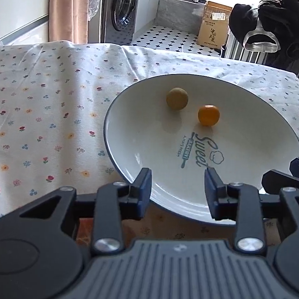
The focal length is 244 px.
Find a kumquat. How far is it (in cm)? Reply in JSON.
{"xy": [209, 114], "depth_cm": 28.3}
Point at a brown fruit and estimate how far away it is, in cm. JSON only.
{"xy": [177, 99], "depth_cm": 28.7}
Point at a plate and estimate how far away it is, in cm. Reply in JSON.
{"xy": [129, 155], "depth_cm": 21.6}
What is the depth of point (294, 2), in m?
1.025
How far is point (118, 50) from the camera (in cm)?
41.2
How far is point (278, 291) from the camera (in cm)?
4.1
